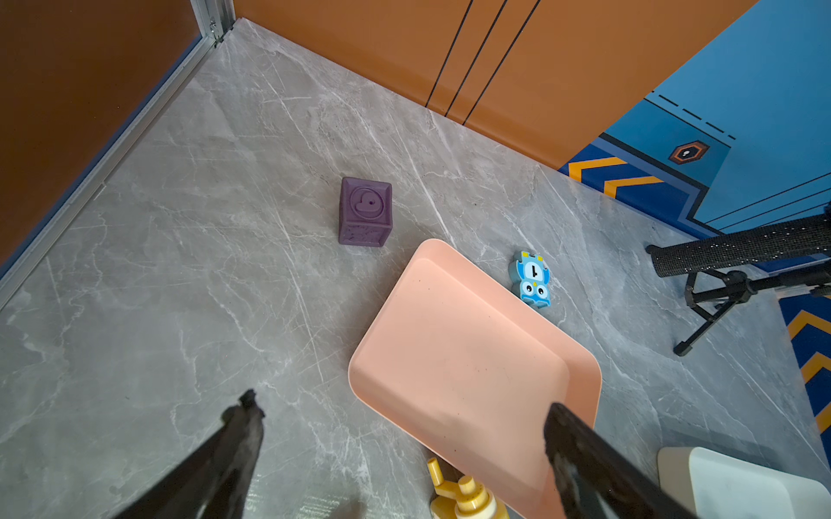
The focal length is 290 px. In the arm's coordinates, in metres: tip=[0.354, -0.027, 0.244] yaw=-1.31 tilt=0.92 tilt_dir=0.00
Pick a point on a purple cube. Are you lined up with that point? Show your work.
Purple cube: at (364, 210)
Where the gripper would land if it went straight down: (336, 400)
Offset right in the picture ~ 0.010 m
Offset up in the picture ~ 0.175 m
Picture right, in the arm's axes = (cos(yaw), sin(yaw)) = (cos(-1.31), sin(-1.31)) = (0.258, -0.966)
Picture up, in the arm's axes = (-sin(yaw), cos(yaw)) = (0.966, 0.258)
Move = offset right * picture right + offset up * picture up = 0.010 * (0.258, -0.966) + 0.175 * (0.966, 0.258) = (0.172, 0.035) m
Target = tip + move = (0.354, -0.027) + (0.172, 0.035) = (0.526, 0.008) m
Length of the move = sqrt(0.172**2 + 0.035**2) = 0.176 m
Lined up (within 0.02 m)? 0.176 >= 0.02, so no
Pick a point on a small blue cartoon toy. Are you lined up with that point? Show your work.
Small blue cartoon toy: at (531, 279)
Where the gripper would land if it went straight down: (336, 400)
Offset right in the picture ~ 0.245 m
Offset up in the picture ~ 0.136 m
Picture right, in the arm's axes = (cos(yaw), sin(yaw)) = (cos(-1.31), sin(-1.31)) = (0.258, -0.966)
Picture up, in the arm's axes = (-sin(yaw), cos(yaw)) = (0.966, 0.258)
Move = offset right * picture right + offset up * picture up = 0.245 * (0.258, -0.966) + 0.136 * (0.966, 0.258) = (0.195, -0.202) m
Target = tip + move = (0.354, -0.027) + (0.195, -0.202) = (0.549, -0.229) m
Length of the move = sqrt(0.195**2 + (-0.202)**2) = 0.281 m
Lined up (within 0.02 m)? 0.281 >= 0.02, so no
